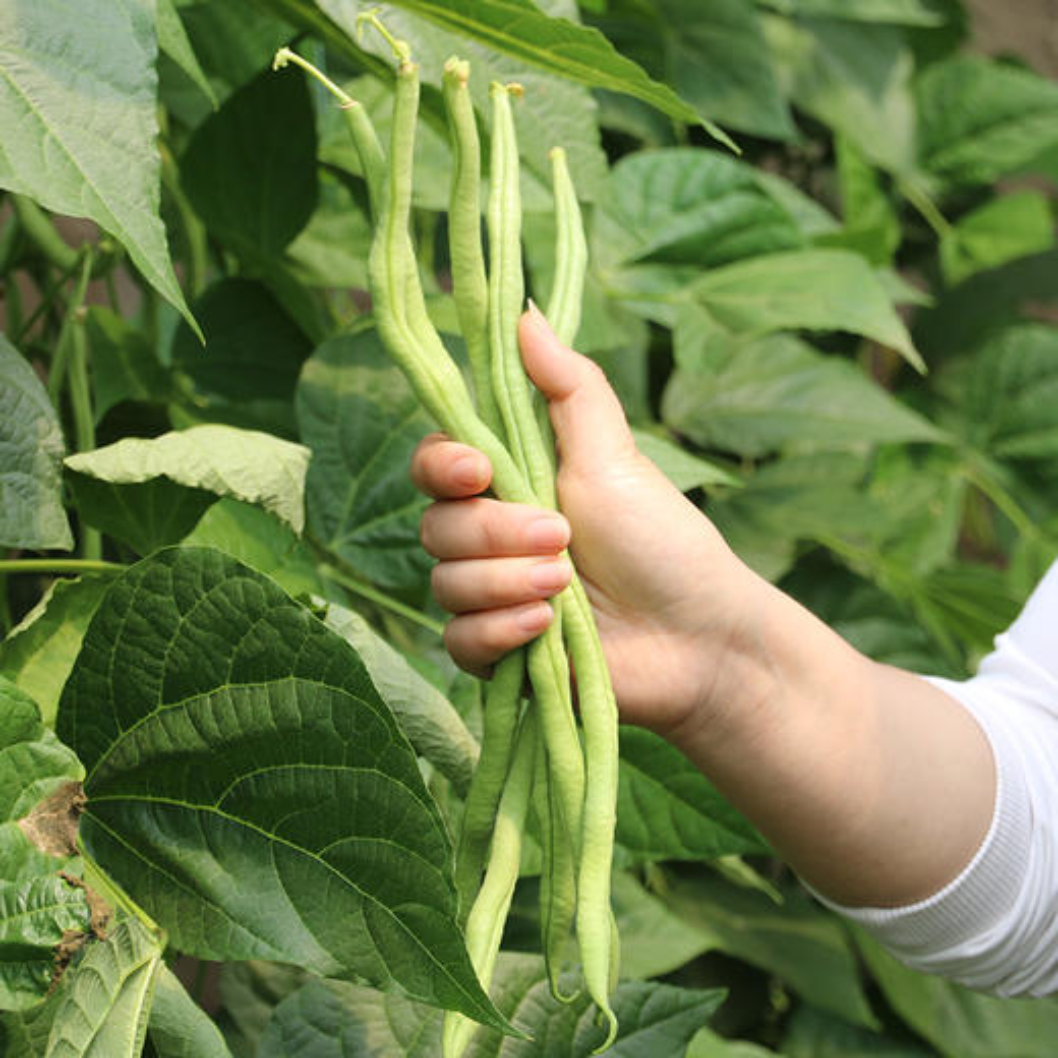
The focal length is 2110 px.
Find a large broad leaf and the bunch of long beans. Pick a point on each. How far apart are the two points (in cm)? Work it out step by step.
Large broad leaf: at (259, 784), depth ≈ 53.2 cm
Bunch of long beans: at (530, 479), depth ≈ 57.9 cm
Gap across the image ≈ 10.4 cm
Depth gap = 57.9 - 53.2 = 4.7 cm
Straight-line distance = √(gap across the image² + depth gap²) = √(10.4² + 4.7²) = 11.4 cm
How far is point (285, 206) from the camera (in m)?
0.77
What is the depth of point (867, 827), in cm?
76.9
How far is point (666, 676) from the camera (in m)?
0.69
